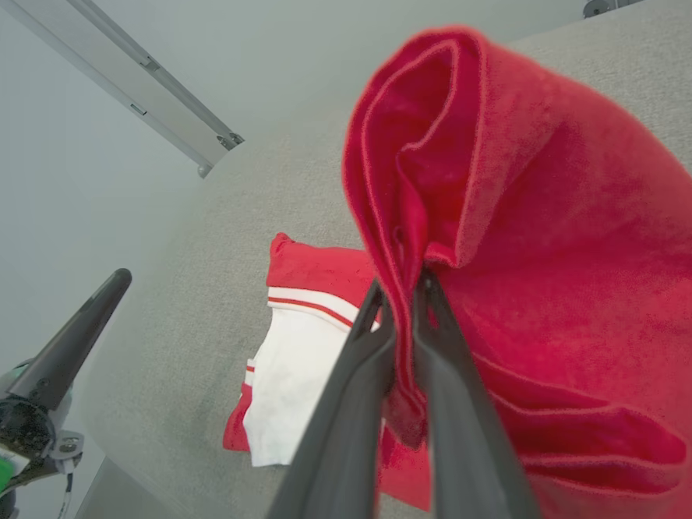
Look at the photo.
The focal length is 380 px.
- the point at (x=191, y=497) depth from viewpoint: 32 cm
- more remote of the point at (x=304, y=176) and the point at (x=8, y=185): The point at (x=8, y=185)
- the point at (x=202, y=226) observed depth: 56 cm
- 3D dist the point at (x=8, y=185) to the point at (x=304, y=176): 73 cm
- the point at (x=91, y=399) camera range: 52 cm
